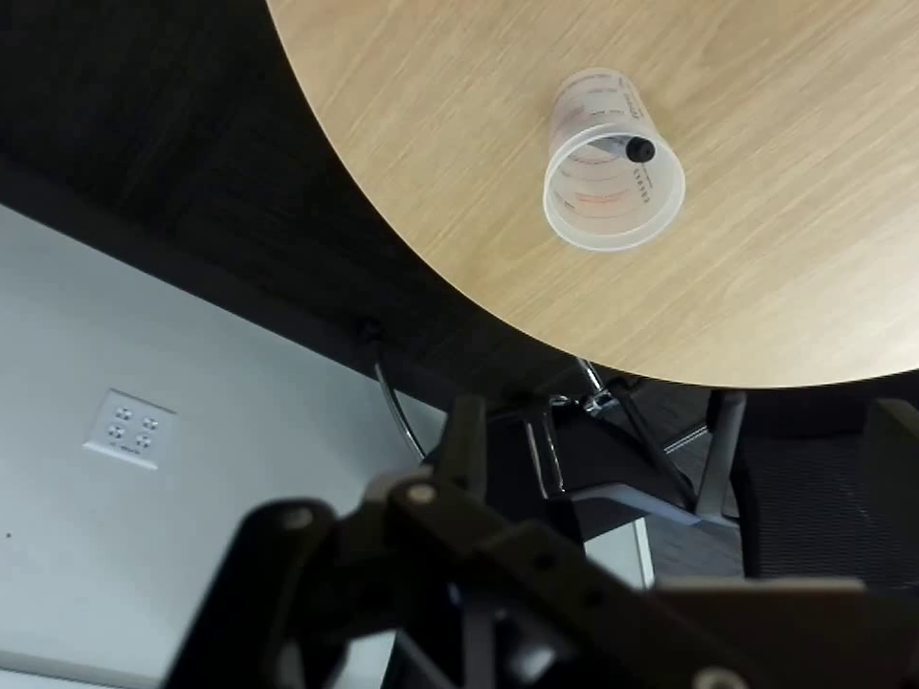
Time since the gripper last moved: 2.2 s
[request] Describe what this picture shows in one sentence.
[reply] A clear plastic cup with a black-tipped object inside lies on a light wood table, with black chairs, a dark floor area and a pale wall with an electrical outlet nearby.
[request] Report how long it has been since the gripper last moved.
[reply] 2.2 s
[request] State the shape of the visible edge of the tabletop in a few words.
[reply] Curved, like an arc
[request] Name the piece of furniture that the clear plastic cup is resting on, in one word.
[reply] Table
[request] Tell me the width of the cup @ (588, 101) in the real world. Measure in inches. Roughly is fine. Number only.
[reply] 3
